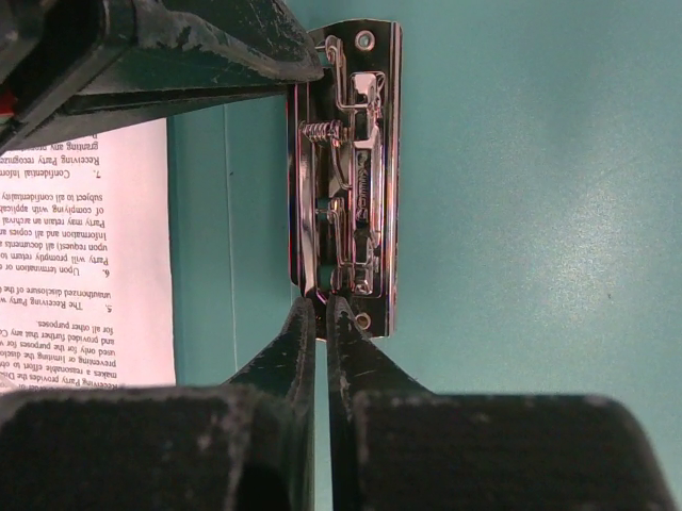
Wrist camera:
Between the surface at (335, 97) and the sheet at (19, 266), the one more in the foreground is the surface at (335, 97).
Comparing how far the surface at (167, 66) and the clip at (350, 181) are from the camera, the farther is the clip at (350, 181).
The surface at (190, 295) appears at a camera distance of 16 centimetres.
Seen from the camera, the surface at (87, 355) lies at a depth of 17 centimetres.
